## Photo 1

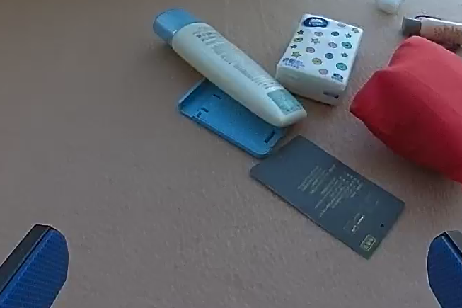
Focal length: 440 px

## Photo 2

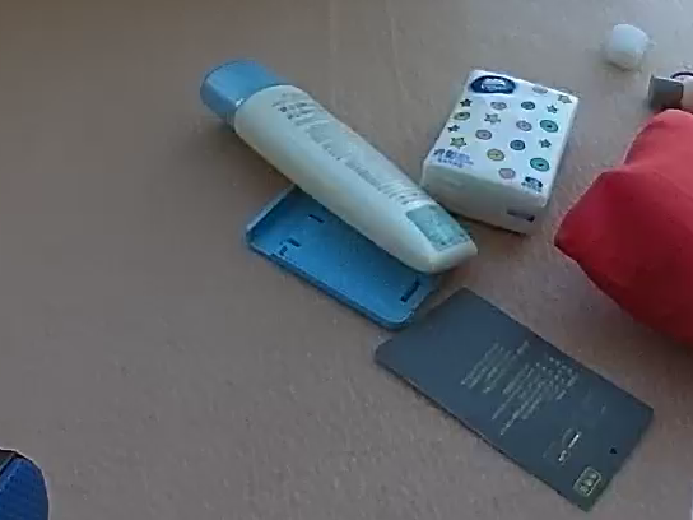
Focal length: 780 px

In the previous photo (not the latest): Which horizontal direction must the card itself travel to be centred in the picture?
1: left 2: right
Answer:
1
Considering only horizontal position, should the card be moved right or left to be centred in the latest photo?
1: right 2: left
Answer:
2
